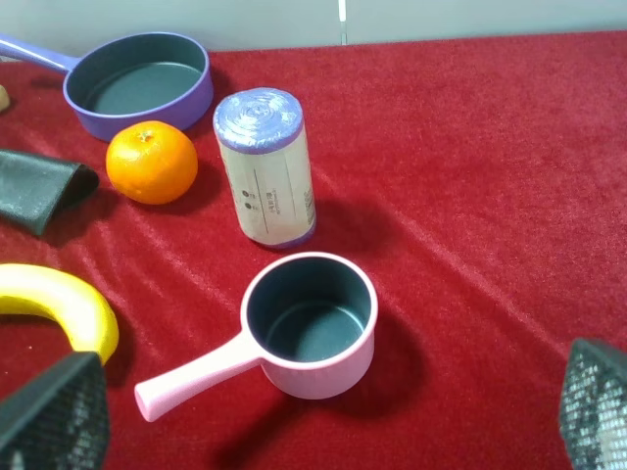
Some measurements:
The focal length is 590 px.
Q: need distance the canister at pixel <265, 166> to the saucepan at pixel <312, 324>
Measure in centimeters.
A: 11.7 cm.
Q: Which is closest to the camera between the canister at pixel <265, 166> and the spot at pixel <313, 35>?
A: The canister at pixel <265, 166>.
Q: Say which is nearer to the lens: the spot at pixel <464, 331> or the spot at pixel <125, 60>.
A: The spot at pixel <464, 331>.
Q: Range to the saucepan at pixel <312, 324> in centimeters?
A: 42.3 cm.
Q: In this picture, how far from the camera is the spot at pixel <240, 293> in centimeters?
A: 45.0 cm.
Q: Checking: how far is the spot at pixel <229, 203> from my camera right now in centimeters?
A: 51.2 cm.
